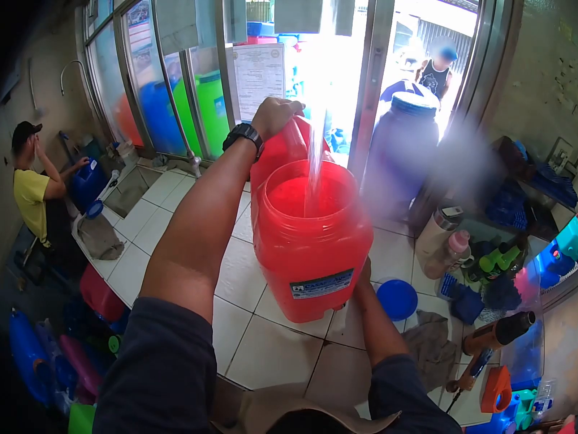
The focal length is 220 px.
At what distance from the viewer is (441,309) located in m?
0.488

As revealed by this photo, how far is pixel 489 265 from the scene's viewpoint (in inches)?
17.75

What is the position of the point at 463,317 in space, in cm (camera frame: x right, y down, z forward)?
(50.0, 30.7, 45.3)

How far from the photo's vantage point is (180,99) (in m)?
0.852

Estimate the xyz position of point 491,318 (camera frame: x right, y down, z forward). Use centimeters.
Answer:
(62.6, 33.5, 42.4)

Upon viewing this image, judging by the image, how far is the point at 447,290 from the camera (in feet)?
1.702

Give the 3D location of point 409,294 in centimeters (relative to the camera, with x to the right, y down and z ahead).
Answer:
(31.3, 20.9, 49.9)

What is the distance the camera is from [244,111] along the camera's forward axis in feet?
2.275

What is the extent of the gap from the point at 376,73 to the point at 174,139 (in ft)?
3.148

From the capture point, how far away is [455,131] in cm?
41.5

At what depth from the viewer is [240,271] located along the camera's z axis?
64.2 centimetres

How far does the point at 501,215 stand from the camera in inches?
13.36

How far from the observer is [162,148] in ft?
3.307

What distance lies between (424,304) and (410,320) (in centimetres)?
6.4

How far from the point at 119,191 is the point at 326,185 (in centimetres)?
134.4

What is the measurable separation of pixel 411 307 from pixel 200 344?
544 mm

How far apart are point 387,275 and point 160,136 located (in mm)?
1210
